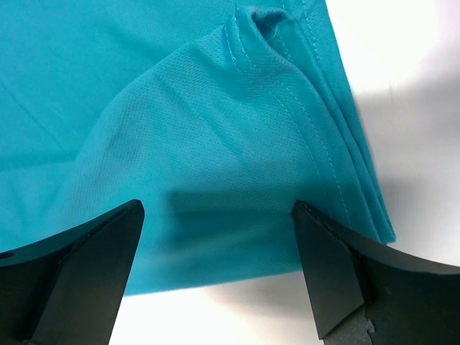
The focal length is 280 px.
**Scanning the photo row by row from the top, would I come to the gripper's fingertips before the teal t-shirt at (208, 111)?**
nope

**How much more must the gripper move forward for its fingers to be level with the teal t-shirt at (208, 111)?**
0.034 meters

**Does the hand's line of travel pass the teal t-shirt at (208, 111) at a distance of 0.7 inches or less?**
nope

